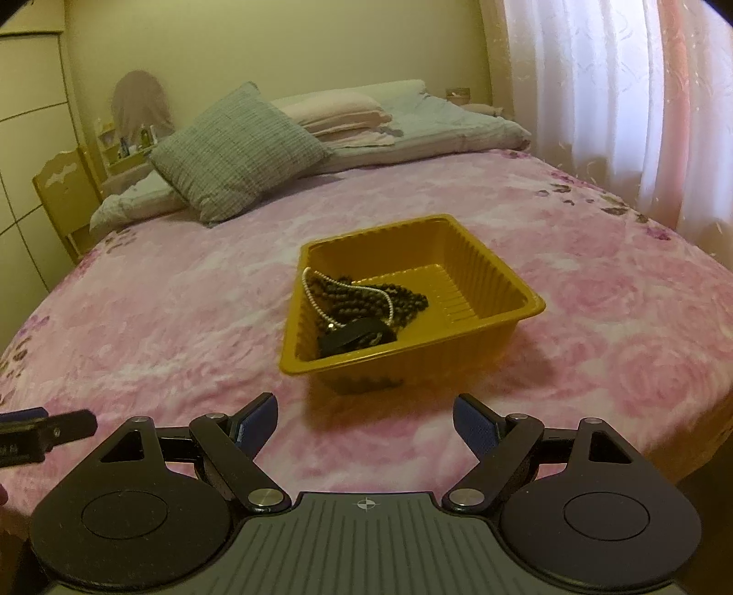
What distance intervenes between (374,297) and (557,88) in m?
1.678

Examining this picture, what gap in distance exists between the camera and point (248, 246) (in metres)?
0.626

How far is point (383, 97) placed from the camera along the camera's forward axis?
171.5 centimetres

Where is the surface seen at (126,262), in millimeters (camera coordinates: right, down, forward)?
(-598, -131, 689)

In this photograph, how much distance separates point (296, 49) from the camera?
158.9cm

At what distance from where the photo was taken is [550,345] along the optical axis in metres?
0.289

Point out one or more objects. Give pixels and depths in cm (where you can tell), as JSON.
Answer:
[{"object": "grey-green striped cushion", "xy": [238, 151], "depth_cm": 76.3}, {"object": "yellow plastic tray", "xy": [495, 275], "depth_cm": 30.9}, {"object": "black band", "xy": [353, 341]}, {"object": "pink floral bedspread", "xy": [183, 321], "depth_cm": 44.7}, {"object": "wooden chair", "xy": [64, 202]}, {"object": "white pearl strand", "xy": [306, 286]}]

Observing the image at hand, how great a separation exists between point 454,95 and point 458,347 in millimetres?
2282

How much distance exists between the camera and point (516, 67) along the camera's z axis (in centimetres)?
140.4

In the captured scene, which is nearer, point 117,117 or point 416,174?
point 416,174

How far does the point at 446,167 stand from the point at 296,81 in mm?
1481

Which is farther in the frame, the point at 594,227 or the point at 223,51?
the point at 223,51

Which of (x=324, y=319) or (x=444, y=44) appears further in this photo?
(x=444, y=44)

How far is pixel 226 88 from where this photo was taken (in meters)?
1.653

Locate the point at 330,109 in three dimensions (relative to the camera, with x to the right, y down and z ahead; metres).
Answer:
(-0.112, -0.638, 0.918)

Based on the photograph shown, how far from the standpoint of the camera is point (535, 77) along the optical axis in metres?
1.314

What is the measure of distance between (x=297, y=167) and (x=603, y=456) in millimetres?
919

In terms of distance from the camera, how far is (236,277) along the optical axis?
53.4 cm
